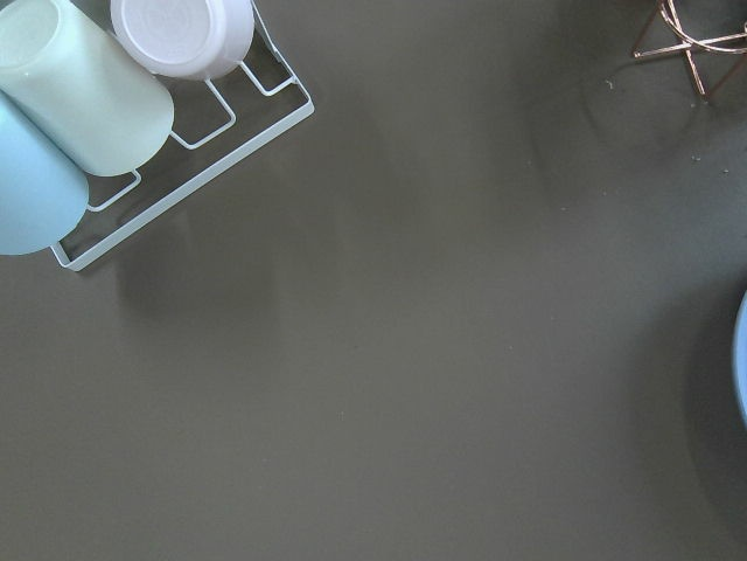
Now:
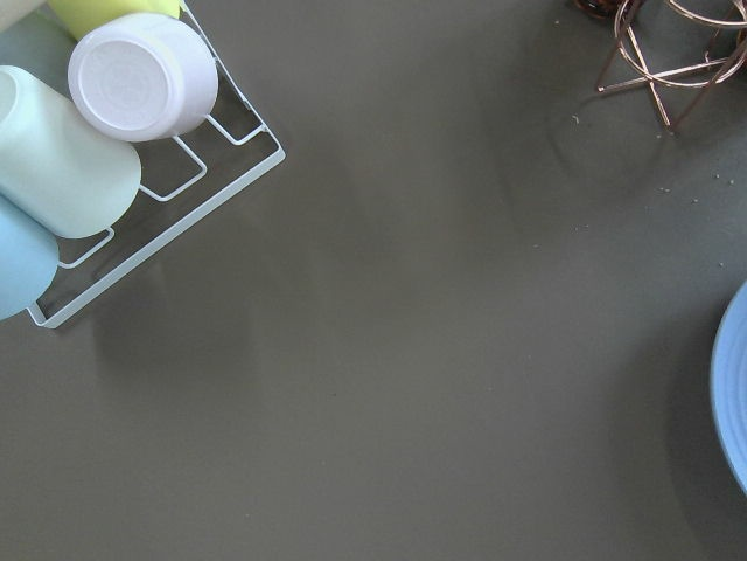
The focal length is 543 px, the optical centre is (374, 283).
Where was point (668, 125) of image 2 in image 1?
[703, 94]
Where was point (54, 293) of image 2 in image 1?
[79, 237]
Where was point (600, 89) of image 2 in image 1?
[636, 55]
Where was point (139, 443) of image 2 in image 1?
[159, 386]
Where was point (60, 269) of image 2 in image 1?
[87, 212]
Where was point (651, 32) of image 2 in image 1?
[690, 0]
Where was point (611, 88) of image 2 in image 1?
[647, 54]
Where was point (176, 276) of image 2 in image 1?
[201, 224]
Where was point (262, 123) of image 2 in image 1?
[292, 75]
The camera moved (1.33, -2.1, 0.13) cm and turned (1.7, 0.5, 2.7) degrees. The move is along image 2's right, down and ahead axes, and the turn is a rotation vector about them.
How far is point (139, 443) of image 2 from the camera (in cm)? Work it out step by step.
In image 1: (159, 386)
Lens distortion: small
Without the rotation = (159, 386) rotated by (-1.7, -0.5, -2.7) degrees = (158, 413)
Parallax in y = 413 - 443 = -30 px
Pixels from centre = 413 - 283 = 130 px
Depth = (focal length × move down - pixels from centre × move ahead) / parallax = (543 × (-2.1) - 130 × 0.13) / (-30) = (-1140.3 - 16.9) / (-30) = -1157.2 / (-30) = 38.6 cm
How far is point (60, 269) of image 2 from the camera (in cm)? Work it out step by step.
In image 1: (87, 212)
Lens distortion: small
Without the rotation = (87, 212) rotated by (-1.7, -0.5, -2.7) degrees = (79, 242)
Parallax in y = 242 - 269 = -27 px
Pixels from centre = 242 - 283 = -41 px
Depth = (focal length × move down - pixels from centre × move ahead) / parallax = (543 × (-2.1) - (-41) × 0.13) / (-27) = (-1140.3 - (-5.33)) / (-27) = -1134.97 / (-27) = 42.0 cm
